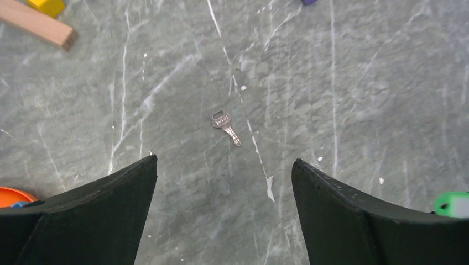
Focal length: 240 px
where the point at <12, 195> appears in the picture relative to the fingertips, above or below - below
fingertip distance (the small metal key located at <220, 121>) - 15.3 cm
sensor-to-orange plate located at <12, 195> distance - 21.1 cm
